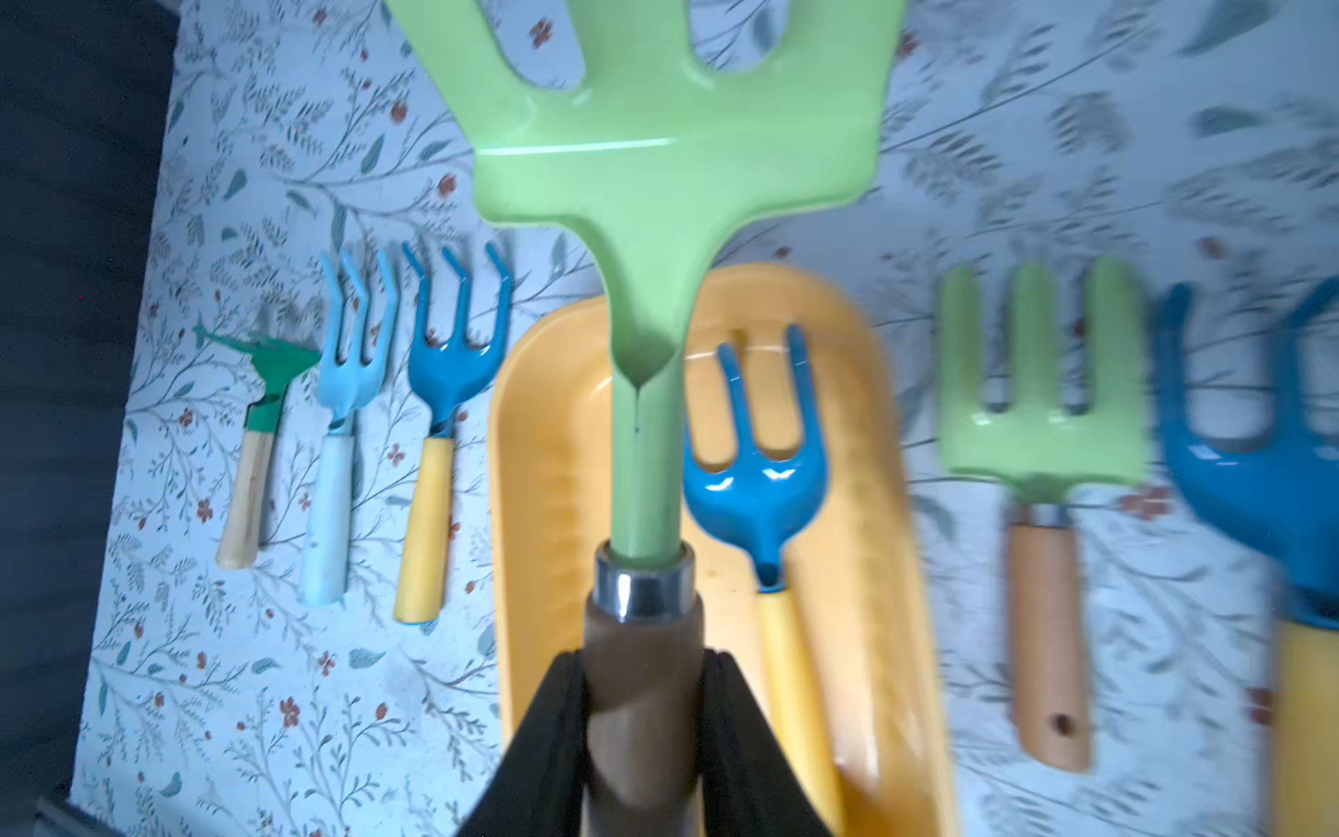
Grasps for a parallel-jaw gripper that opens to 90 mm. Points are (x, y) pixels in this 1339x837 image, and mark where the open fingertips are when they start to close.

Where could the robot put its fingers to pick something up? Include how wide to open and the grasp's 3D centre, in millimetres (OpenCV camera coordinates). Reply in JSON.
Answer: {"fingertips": [[393, 512], [483, 509]], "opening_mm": 69, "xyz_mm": [-134, 58, 295]}

